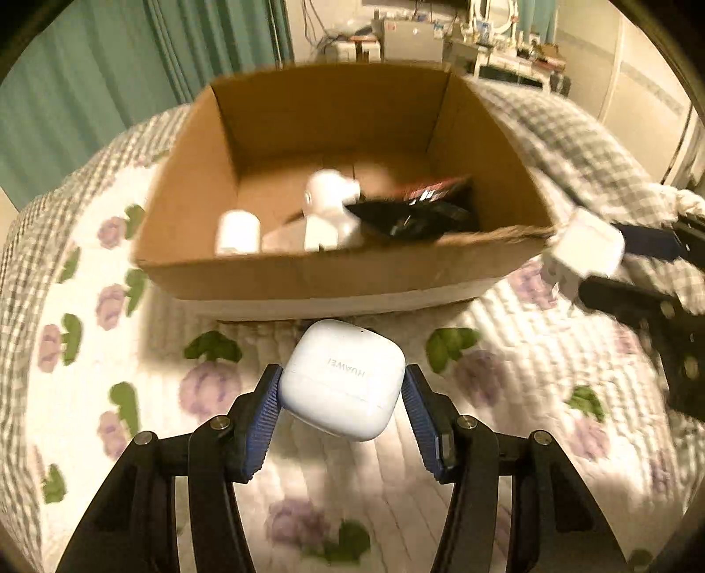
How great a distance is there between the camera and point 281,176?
247 mm

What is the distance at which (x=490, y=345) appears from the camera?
0.588 feet

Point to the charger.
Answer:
(588, 246)

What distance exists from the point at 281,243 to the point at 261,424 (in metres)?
0.126

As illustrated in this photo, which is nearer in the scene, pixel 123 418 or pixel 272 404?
pixel 272 404

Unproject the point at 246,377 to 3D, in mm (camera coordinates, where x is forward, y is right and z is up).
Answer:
(171, -65, -52)

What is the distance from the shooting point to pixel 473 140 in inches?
6.70

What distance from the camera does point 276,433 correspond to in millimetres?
149

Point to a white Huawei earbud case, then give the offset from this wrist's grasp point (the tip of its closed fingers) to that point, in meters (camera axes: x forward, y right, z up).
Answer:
(344, 378), offset (-0.034, 0.001, 0.007)

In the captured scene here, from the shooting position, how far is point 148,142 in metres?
0.303

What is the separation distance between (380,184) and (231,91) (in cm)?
16.8

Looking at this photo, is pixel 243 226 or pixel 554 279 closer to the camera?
pixel 554 279

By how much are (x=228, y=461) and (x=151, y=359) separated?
0.522 ft

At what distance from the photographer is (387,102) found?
203 mm

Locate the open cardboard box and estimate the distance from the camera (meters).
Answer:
[308,277], 0.121 meters

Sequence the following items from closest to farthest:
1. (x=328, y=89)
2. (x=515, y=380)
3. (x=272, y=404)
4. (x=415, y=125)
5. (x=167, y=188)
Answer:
(x=272, y=404) → (x=167, y=188) → (x=515, y=380) → (x=328, y=89) → (x=415, y=125)

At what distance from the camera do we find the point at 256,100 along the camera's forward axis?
0.611 feet

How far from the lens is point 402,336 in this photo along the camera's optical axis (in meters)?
0.191

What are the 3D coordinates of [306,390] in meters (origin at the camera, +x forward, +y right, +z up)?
(0.093, -0.013, -0.032)

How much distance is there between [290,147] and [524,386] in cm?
30.6
